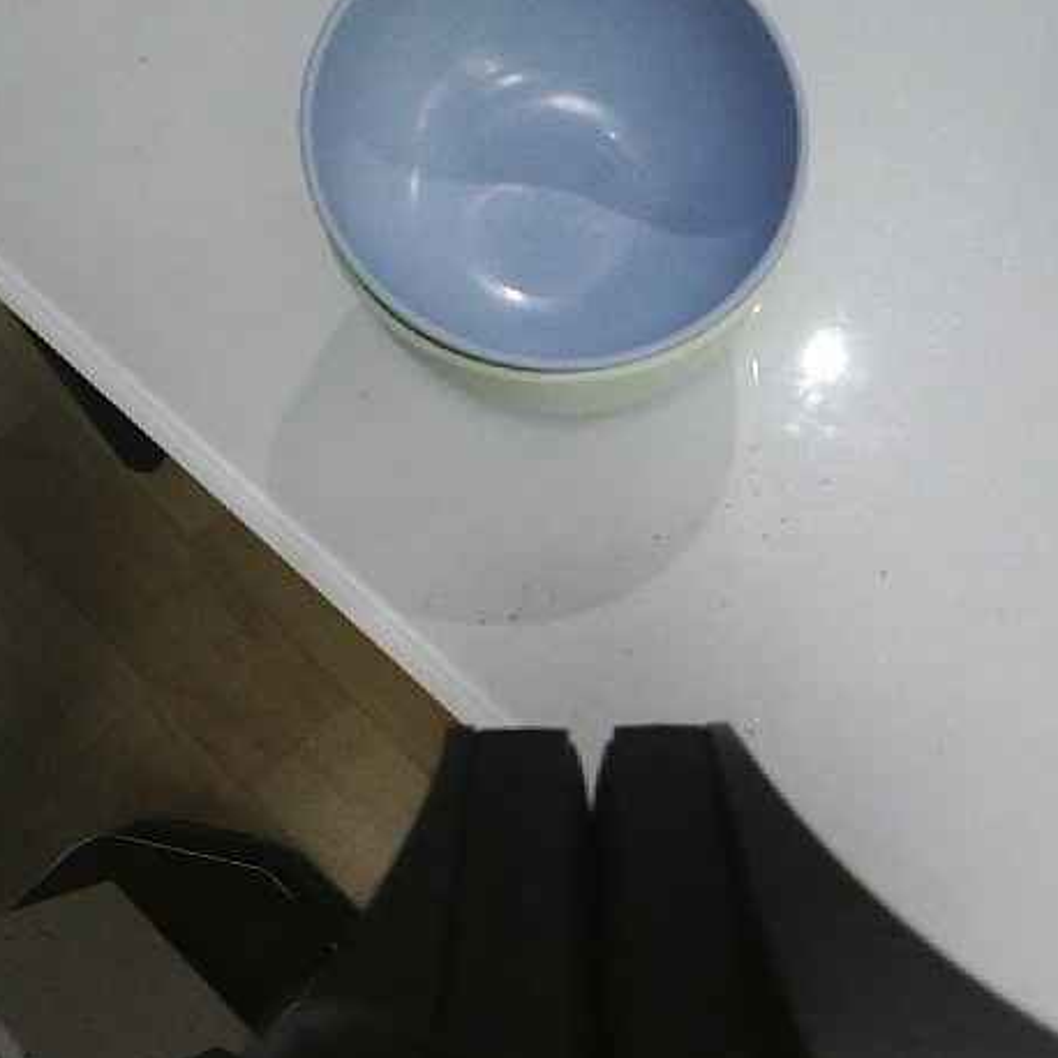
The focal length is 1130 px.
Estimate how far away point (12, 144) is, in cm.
40.6
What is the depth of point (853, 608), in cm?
32.5
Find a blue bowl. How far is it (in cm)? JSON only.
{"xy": [555, 165], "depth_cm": 35.8}
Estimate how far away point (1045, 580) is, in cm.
32.7
